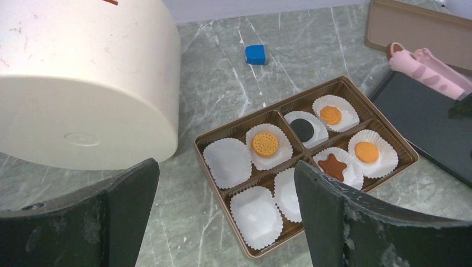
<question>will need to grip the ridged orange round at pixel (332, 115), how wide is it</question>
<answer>1.6 inches, roughly.</answer>
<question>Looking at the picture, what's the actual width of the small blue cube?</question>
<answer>Around 1.9 inches across.</answer>
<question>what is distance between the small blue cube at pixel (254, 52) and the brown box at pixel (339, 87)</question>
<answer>7.6 inches or so.</answer>
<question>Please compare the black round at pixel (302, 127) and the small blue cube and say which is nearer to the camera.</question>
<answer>It's the black round.</answer>
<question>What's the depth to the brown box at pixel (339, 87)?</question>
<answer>18.5 inches.</answer>
